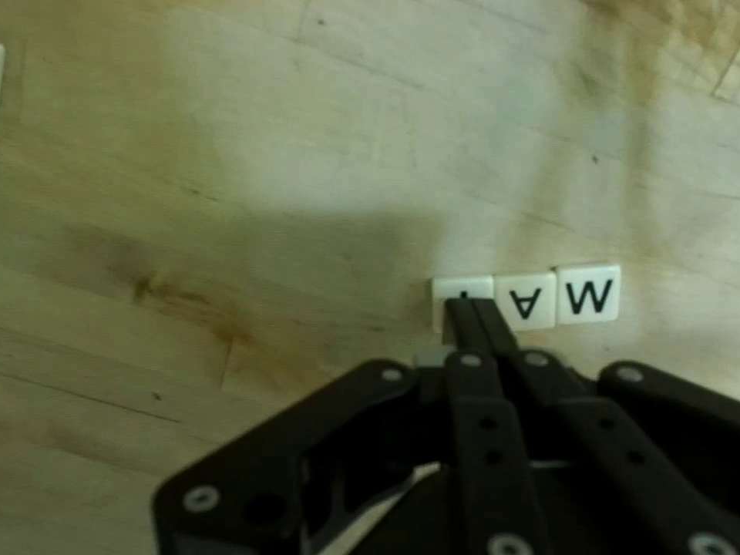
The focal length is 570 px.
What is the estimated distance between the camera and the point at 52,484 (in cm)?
21.7

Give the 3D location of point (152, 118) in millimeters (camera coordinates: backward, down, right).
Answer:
(-159, -45, -61)

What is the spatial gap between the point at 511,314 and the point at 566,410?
8.1 cm

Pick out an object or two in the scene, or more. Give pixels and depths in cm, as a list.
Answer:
- partly covered tile (463, 287): 17.8 cm

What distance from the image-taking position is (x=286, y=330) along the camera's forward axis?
0.611 feet

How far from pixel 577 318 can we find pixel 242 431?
0.122 m

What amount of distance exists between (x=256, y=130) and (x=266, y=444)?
3.75 inches

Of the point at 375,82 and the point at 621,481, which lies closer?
the point at 621,481

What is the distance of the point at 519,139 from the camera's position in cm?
15.9

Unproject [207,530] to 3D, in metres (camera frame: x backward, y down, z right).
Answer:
(-0.080, 0.036, -0.023)

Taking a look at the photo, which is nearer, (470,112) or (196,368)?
(470,112)

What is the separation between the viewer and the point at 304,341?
18.8 centimetres

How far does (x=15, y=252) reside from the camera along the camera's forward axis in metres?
0.177

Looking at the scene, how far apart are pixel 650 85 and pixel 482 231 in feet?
0.192

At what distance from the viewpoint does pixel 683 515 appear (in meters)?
0.073

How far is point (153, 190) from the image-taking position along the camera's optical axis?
16.8 cm

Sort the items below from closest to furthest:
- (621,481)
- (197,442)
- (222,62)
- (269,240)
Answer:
(621,481)
(222,62)
(269,240)
(197,442)

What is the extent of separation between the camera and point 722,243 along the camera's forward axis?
170 millimetres
